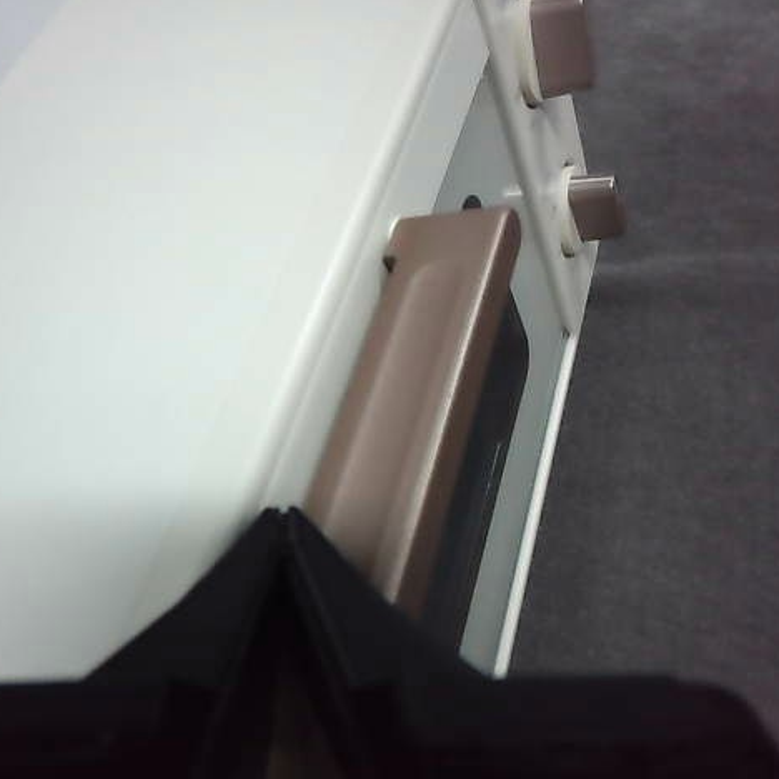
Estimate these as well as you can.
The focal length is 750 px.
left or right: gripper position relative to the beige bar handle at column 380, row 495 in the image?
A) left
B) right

A

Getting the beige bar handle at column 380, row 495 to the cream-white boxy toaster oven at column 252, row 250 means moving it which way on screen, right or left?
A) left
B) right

A

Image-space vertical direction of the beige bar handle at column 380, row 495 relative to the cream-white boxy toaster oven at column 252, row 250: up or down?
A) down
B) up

A

